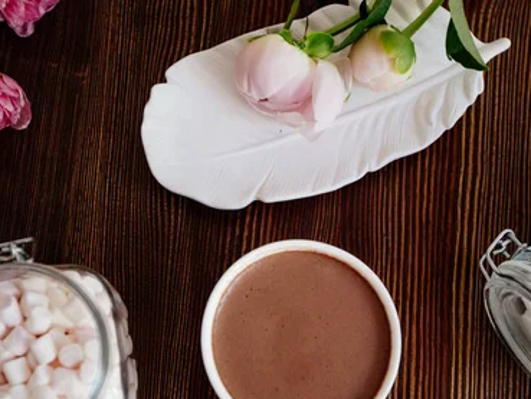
Question: how long the white leaf-shaped ceramic dish is? Use metres. Reply in plain English.
Answer: 0.177 metres, roughly.

Question: Roughly how far is the white leaf-shaped ceramic dish near column 279, row 153 from the metal clasp on jar near column 7, row 252 in the actual scene? Use metres. Reply in plain English.
Answer: ~0.135 metres

Question: Before I do anything, I need to know how wide the white leaf-shaped ceramic dish is. Use metres. Reply in plain English.
Answer: Best guess: 0.080 metres.

